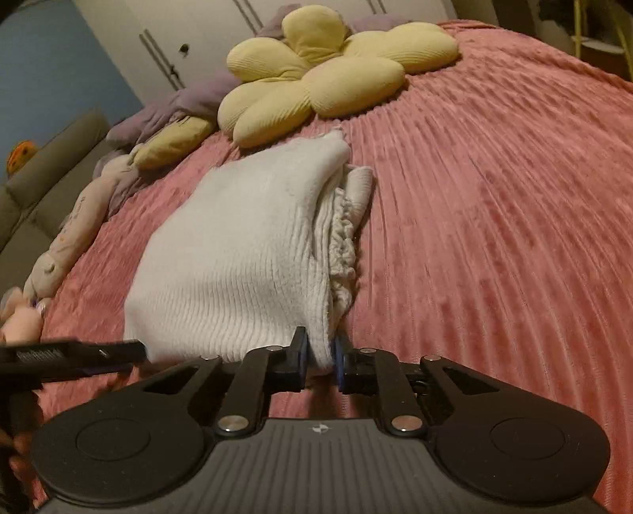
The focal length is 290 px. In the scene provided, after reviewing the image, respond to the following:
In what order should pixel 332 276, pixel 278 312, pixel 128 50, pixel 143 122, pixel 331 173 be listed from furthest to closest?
pixel 128 50
pixel 143 122
pixel 331 173
pixel 332 276
pixel 278 312

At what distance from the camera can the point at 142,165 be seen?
2.383 feet

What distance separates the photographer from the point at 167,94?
6.085 feet

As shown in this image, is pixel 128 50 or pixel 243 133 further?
pixel 128 50

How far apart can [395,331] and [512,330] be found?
6.1 cm

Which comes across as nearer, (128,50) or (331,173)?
(331,173)

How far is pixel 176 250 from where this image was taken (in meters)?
0.23

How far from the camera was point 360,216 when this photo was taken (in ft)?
0.70

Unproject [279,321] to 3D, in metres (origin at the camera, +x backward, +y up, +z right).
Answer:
(-0.141, -0.026, -0.019)

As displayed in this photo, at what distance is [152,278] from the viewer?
21.4 cm

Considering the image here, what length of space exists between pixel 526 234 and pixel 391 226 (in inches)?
3.69

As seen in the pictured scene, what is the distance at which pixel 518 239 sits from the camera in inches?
5.63

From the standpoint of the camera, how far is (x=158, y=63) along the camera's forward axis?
164.0cm

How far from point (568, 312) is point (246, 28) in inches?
87.64

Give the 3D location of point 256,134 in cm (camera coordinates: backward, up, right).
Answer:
(-42.9, 21.2, -9.8)

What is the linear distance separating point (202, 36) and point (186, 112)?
1500 millimetres

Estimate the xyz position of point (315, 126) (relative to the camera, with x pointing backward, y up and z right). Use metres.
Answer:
(-0.407, 0.211, -0.006)

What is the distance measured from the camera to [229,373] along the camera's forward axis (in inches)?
3.38

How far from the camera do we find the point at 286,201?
183mm

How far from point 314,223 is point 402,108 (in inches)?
9.44

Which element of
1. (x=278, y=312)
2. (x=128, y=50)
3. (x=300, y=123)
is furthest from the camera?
(x=128, y=50)

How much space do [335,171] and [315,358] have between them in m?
0.13

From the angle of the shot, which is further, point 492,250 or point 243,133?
point 243,133
